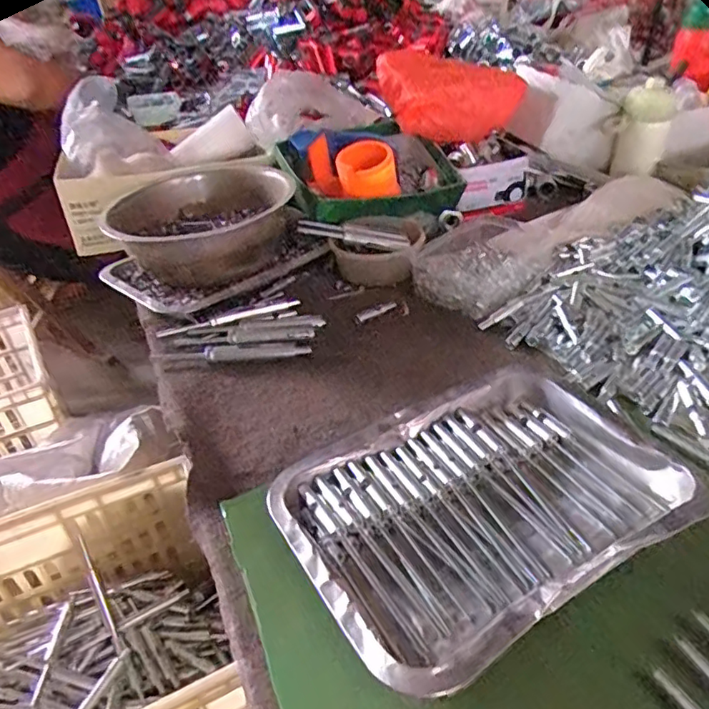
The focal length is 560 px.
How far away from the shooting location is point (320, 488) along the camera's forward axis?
392mm

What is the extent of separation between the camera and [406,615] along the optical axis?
326 mm

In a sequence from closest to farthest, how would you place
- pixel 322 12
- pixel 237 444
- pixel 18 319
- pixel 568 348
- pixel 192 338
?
pixel 237 444 → pixel 568 348 → pixel 192 338 → pixel 18 319 → pixel 322 12

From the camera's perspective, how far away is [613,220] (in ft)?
2.41

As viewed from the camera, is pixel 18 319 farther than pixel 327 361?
Yes

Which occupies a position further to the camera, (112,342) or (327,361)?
(112,342)

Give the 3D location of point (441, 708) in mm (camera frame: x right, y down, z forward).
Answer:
(44, 180, 287)

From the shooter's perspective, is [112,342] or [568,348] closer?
[568,348]

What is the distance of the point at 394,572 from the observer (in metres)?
0.35

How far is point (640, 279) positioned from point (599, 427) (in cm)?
25.6

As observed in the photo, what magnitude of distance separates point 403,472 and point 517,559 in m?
0.09

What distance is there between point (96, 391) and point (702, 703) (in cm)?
145.0

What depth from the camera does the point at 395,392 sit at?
52.7 centimetres

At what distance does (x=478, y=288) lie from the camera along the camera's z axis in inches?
23.88

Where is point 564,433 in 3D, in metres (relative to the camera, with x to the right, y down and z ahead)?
(0.163, 0.061, 0.439)

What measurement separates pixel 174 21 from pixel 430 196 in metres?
1.09

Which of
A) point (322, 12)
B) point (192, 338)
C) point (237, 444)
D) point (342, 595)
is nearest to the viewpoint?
point (342, 595)

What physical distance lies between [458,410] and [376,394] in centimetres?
9.6

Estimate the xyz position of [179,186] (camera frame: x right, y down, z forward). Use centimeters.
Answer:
(-22.8, -21.9, 73.5)

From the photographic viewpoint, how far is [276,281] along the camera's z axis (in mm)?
684

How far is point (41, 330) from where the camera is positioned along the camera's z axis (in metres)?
1.44

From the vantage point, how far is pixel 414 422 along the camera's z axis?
44.0 cm

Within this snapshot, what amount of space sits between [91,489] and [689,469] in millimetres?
741
